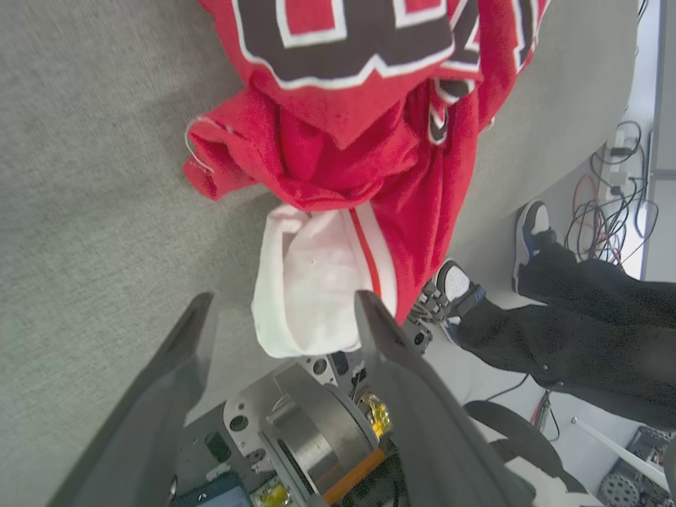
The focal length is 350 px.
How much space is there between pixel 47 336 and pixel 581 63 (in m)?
0.479

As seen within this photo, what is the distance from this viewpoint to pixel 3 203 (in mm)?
120

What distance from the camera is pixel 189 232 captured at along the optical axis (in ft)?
0.548

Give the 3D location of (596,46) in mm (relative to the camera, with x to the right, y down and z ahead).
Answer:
(259, -208, 362)

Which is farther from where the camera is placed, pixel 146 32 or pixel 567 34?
pixel 567 34

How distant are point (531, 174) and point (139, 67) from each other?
1.075 feet

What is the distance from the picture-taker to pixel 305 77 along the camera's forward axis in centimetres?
11.3

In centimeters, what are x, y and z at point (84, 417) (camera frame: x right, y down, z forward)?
(-13.3, 8.7, 16.5)

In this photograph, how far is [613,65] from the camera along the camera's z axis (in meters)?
0.395

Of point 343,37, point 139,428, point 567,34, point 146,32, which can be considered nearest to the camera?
point 139,428

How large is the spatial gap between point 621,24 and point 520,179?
245 mm

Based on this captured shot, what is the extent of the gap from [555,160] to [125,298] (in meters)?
0.389

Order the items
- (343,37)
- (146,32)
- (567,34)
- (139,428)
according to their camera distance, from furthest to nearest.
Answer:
(567,34) → (146,32) → (343,37) → (139,428)

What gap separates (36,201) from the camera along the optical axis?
126 millimetres

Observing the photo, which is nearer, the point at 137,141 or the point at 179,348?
the point at 179,348

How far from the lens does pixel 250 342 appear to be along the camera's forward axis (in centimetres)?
21.2

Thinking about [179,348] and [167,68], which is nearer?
[179,348]

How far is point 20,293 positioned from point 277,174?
125mm

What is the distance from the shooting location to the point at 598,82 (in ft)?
1.244

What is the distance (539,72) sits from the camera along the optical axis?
30.7cm

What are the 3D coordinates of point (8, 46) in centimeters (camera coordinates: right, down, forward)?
(-12.4, -7.9, 10.8)

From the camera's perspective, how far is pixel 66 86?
122 millimetres

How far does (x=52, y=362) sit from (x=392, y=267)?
0.570ft
